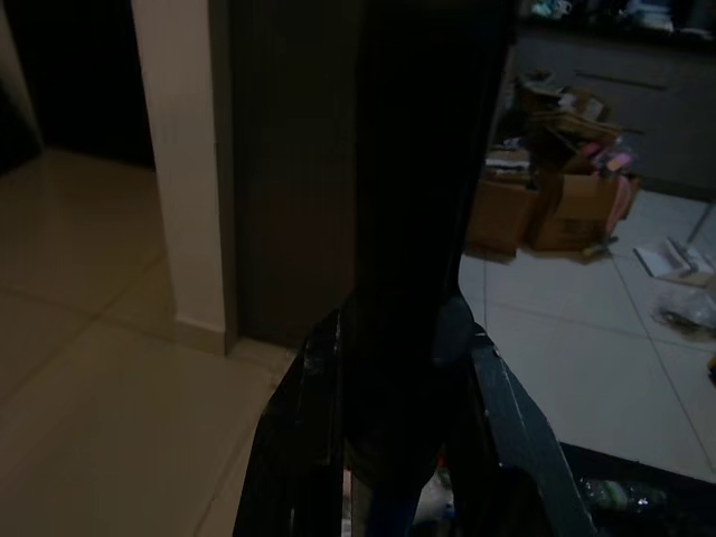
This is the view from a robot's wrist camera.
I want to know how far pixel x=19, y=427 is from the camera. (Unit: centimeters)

81.4 cm.

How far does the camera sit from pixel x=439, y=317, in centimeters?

6.9 cm.

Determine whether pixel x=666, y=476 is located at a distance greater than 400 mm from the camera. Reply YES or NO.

YES.

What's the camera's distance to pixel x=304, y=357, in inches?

3.7 in.

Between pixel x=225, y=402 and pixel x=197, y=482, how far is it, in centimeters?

15.9 cm.

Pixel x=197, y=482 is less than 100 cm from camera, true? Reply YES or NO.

YES.

